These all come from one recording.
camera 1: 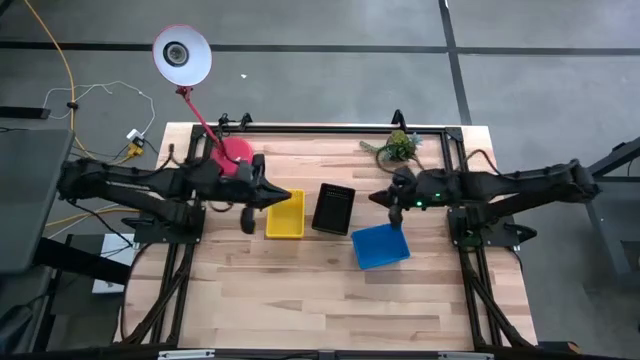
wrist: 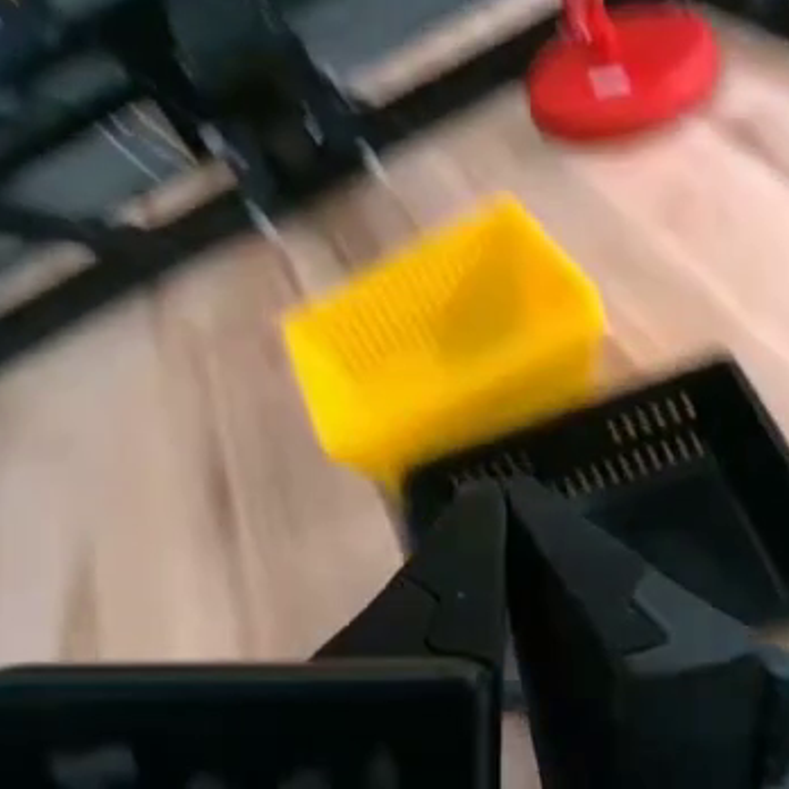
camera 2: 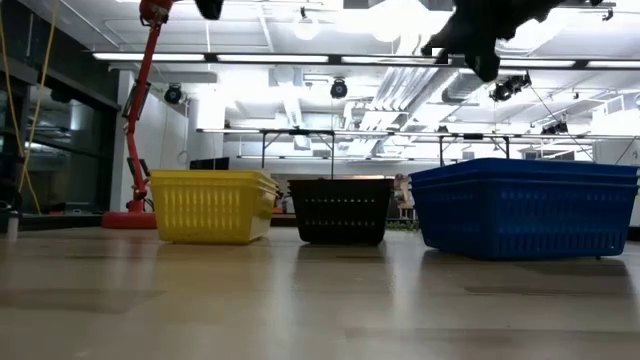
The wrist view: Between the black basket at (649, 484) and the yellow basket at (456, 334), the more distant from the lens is the yellow basket.
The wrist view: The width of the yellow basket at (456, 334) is 15.4 cm.
